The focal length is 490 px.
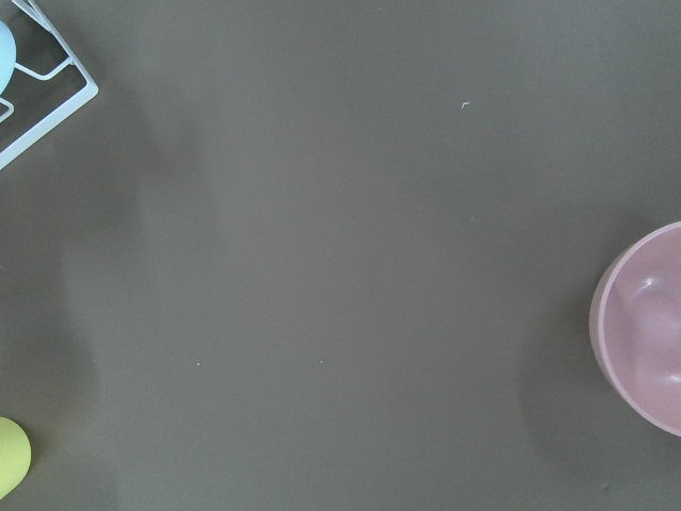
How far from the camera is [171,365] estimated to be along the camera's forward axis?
36.5cm

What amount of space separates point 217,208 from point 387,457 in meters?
0.22

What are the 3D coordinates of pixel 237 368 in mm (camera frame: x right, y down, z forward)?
(-76, 81, 363)

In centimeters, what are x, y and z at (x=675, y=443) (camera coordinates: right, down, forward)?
(23.5, 13.0, 34.6)

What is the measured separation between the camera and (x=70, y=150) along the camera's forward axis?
0.38m

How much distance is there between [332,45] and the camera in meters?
0.37

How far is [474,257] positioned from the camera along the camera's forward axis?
359mm

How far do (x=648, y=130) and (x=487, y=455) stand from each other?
0.857 feet

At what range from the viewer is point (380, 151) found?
1.202 ft

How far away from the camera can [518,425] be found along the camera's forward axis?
352 millimetres

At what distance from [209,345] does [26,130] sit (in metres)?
0.22

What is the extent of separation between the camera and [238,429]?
361 millimetres

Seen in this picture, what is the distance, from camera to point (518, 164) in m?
0.36

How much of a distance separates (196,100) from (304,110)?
8.3 cm

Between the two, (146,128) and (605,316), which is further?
(146,128)

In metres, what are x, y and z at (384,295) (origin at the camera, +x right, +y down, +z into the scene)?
(0.032, 0.027, 0.361)

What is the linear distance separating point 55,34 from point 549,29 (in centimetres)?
37.2

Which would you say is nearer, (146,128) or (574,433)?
(574,433)

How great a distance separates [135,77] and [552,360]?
37.4 centimetres

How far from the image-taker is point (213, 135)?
373mm
